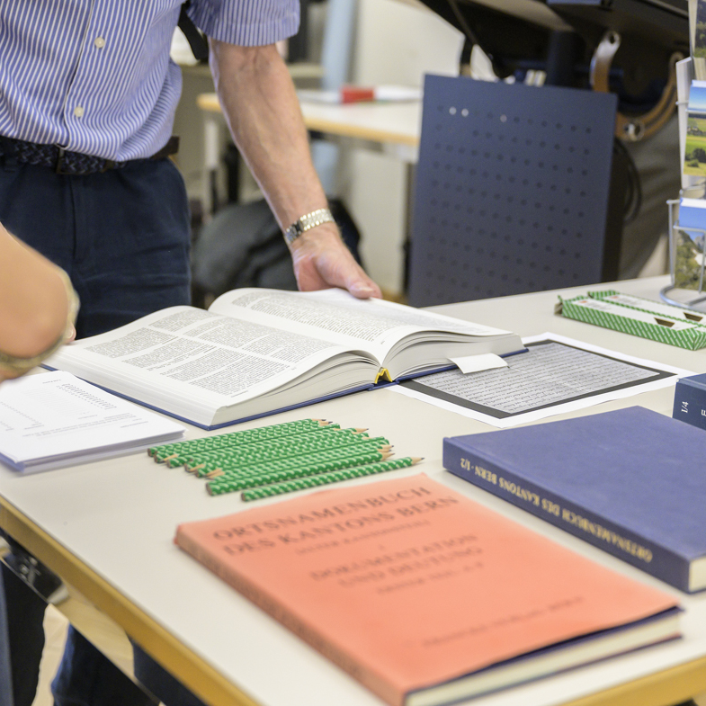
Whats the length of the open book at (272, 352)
0.4 m
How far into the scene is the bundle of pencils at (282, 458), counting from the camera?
1.1 m
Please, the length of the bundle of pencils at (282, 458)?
0.2 m
